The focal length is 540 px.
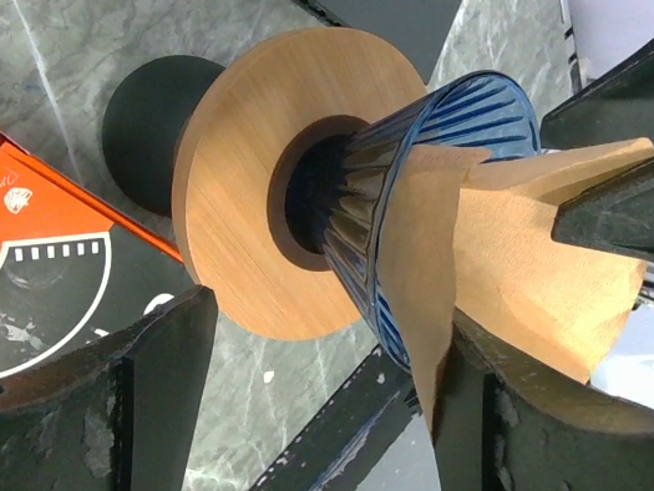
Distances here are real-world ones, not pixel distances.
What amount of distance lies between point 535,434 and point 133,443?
0.212ft

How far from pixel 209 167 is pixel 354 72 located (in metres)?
0.064

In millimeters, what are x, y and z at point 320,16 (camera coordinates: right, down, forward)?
(-4, -145, 337)

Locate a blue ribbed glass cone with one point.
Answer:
(363, 197)

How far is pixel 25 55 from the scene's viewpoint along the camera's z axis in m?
0.252

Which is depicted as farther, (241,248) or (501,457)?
(241,248)

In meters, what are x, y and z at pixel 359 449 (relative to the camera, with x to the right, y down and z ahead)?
(0.031, 0.190, 0.506)

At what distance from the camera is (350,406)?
48.2cm

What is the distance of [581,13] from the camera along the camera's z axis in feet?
1.749

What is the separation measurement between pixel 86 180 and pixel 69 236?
0.210 feet

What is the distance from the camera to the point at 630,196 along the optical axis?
5.61 inches

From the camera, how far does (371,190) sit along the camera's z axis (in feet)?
0.512

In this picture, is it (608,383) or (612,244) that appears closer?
(612,244)

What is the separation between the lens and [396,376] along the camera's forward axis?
513 millimetres

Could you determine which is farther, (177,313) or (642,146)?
(642,146)

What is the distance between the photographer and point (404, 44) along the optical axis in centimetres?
36.0

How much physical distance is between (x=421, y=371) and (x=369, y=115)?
111 mm

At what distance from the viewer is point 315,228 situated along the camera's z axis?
0.631 ft
